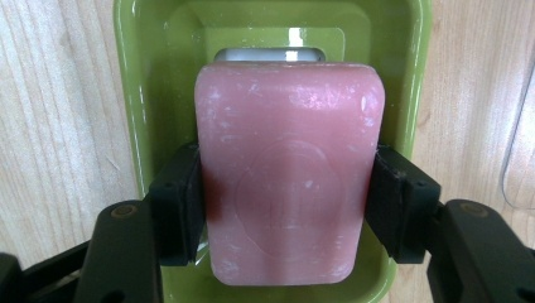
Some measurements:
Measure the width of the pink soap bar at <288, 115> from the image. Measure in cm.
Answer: Around 4.5 cm.
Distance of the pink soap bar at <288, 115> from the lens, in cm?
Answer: Around 6.5 cm.
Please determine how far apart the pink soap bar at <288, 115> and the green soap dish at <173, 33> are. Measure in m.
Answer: Around 0.054 m.
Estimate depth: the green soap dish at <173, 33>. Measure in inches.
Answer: Around 3.6 in.
